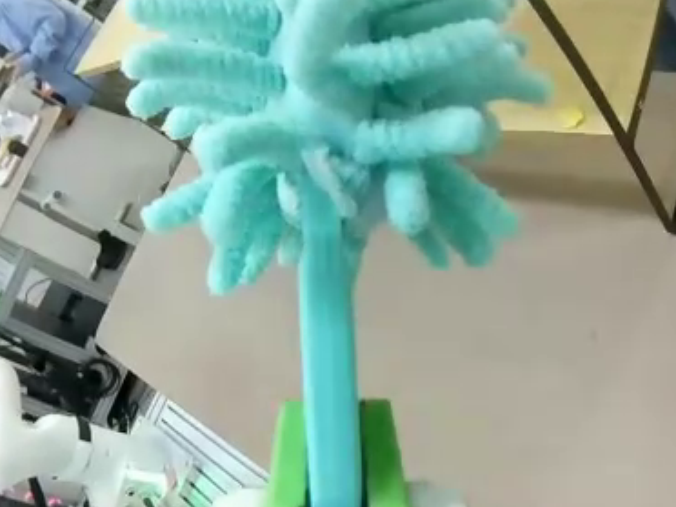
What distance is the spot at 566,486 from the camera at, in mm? Its depth is about 544 mm.
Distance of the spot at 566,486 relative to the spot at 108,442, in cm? They're about 82.0 cm apart.
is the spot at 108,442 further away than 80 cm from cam yes
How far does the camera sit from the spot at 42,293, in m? I'd say 2.881 m.
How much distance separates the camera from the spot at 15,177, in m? 2.277 m from the camera.
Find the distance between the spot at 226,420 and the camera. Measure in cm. 88.8 cm or so.
